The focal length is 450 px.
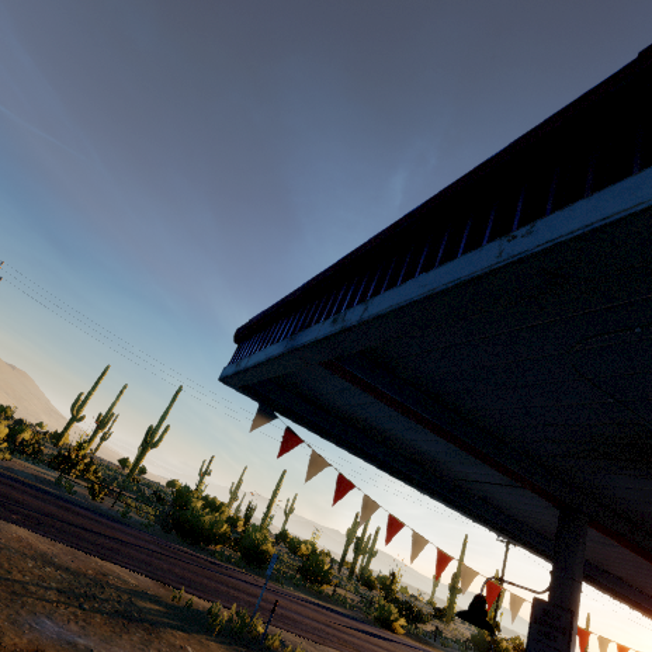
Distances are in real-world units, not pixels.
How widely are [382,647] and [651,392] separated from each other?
19.9 m

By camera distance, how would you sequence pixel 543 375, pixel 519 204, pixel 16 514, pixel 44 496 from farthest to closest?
pixel 44 496, pixel 16 514, pixel 543 375, pixel 519 204

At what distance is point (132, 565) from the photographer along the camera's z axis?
12801mm

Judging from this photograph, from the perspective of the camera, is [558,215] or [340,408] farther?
[340,408]

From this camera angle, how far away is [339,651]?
14290 mm

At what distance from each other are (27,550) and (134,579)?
2.78 m

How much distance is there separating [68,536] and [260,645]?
5.99m

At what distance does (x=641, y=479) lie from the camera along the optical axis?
4.27 m

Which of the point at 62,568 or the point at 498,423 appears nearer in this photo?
the point at 498,423

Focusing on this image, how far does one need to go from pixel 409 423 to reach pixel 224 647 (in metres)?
7.94

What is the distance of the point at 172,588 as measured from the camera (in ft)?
41.4

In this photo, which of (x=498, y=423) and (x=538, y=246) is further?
(x=498, y=423)

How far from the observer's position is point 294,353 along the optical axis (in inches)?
158

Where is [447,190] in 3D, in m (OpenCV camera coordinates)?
(0.74, -0.83, 2.69)

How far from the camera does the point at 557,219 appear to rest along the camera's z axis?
5.99 feet

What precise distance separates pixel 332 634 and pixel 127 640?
34.0 ft

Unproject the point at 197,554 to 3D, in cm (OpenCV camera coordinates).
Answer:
(-572, 1000, 2067)

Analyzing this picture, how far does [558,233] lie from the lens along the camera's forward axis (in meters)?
1.77

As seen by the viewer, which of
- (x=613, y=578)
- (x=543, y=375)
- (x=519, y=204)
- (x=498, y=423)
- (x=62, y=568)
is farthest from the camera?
(x=62, y=568)

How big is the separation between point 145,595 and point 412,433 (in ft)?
29.1

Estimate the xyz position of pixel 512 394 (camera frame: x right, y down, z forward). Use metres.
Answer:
(1.51, 0.53, 3.75)

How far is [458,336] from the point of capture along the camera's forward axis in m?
3.27

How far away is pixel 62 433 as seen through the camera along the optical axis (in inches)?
1935
